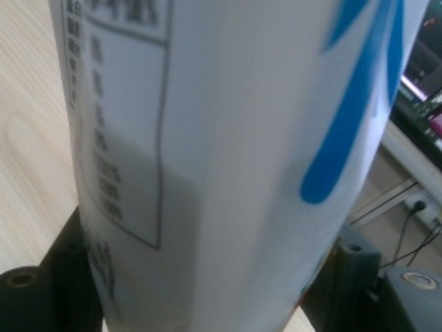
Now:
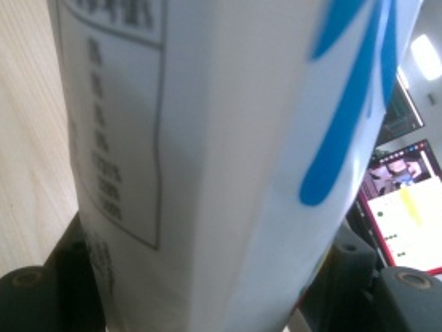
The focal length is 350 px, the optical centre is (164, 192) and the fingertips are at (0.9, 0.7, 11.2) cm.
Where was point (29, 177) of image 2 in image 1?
[71, 199]
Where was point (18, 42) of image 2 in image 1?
[40, 89]
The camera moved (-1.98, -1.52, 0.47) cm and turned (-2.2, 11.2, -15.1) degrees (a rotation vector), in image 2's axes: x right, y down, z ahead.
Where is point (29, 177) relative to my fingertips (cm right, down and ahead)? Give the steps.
In image 1: (71, 199)
Lens distortion: small
Corrected for the turn = (71, 199) rotated by (2.2, -11.2, 15.1) degrees = (-3, 150)
Parallax in x = -3 - 29 = -32 px
Pixels from centre = -3 - 164 = -167 px
Depth = (focal length × move right - pixels from centre × move ahead) / parallax = (350 × (-1.98) - (-167) × 0.47) / (-32) = (-693 - (-78.49)) / (-32) = -614.51 / (-32) = 19.2 cm
Right of the camera = (x - centre x) × depth / focal length = (29 - 164) × 19.2 / 350 = -7.4 cm
Down from the camera = (y - centre y) × depth / focal length = (177 - 192) × 19.2 / 350 = -0.8 cm
Offset = (right, down, depth) - fingertips = (-7.4, -0.8, 19.2) - (0.9, 0.7, 11.2) = (-8.3, -1.5, 8.0) cm
Between the fingers? no
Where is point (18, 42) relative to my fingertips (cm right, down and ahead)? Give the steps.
In image 1: (40, 89)
Lens distortion: small
Corrected for the turn = (40, 89) rotated by (2.2, -11.2, 15.1) degrees = (-8, 23)
Parallax in x = -8 - 18 = -26 px
Pixels from centre = -8 - 164 = -172 px
Depth = (focal length × move right - pixels from centre × move ahead) / parallax = (350 × (-1.98) - (-172) × 0.47) / (-26) = (-693 - (-80.84)) / (-26) = -612.16 / (-26) = 23.5 cm
Right of the camera ≈ -9.9 cm
Down from the camera ≈ -10.2 cm
Offset = (right, down, depth) - fingertips = (-9.9, -10.2, 23.5) - (0.9, 0.7, 11.2) = (-10.8, -10.9, 12.3) cm
Between the fingers? no
